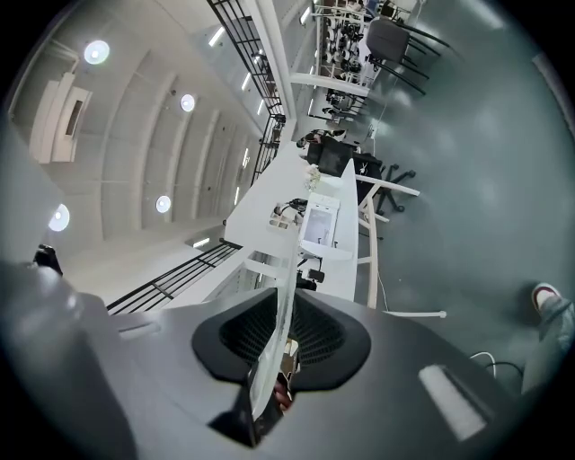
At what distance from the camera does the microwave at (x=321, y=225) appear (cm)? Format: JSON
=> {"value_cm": 103}
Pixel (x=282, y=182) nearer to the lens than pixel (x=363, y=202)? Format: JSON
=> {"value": false}
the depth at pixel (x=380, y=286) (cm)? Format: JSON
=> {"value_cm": 124}
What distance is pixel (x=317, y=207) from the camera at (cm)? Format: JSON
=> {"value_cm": 106}
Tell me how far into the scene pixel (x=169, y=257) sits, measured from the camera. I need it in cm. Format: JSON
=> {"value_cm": 310}
